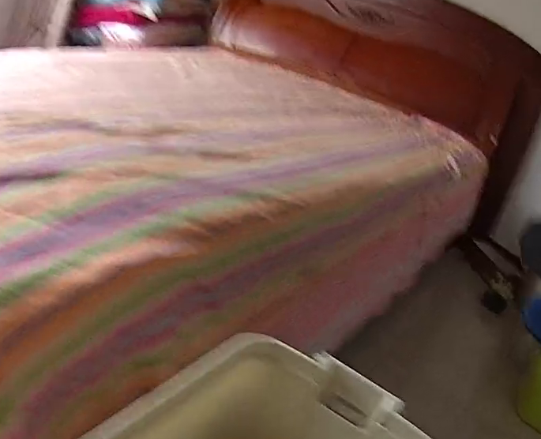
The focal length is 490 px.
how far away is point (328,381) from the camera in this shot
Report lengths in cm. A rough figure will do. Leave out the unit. 32
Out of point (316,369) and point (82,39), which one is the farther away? point (82,39)
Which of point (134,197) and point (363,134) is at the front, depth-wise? point (134,197)
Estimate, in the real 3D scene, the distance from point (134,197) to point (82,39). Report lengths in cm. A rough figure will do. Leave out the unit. 246
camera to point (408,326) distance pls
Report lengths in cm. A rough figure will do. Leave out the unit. 139
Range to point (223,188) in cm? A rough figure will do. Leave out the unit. 58
